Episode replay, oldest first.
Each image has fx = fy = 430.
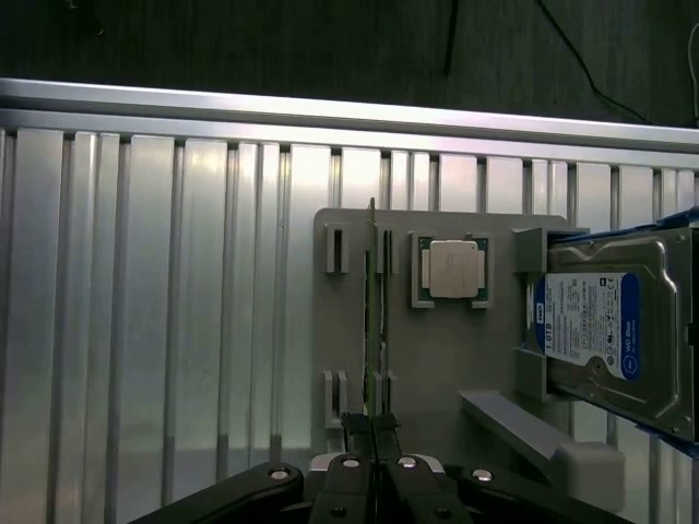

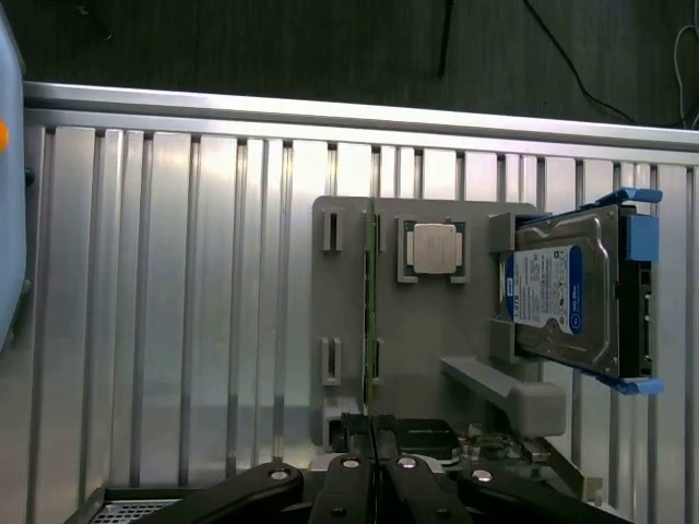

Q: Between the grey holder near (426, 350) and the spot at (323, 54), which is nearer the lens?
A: The grey holder near (426, 350).
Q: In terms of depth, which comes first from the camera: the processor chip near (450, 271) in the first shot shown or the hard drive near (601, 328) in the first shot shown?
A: The hard drive.
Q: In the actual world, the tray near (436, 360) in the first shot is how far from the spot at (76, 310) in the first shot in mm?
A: Roughly 272 mm.
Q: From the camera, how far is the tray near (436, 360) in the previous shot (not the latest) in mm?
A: Roughly 334 mm.
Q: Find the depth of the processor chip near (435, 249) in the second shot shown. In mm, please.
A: Roughly 372 mm.
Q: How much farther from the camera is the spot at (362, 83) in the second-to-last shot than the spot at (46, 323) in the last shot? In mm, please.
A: 860 mm.
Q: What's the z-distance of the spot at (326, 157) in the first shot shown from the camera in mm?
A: Roughly 338 mm.
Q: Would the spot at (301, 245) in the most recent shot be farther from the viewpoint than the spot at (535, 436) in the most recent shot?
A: Yes.
